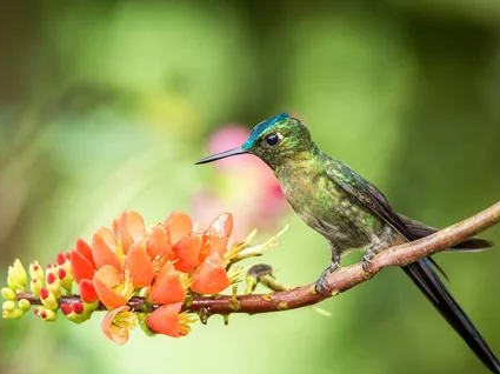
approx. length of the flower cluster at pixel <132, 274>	7.7 centimetres
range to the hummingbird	42.0 centimetres
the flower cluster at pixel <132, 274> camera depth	37.9 centimetres
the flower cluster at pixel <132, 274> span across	3.4 centimetres
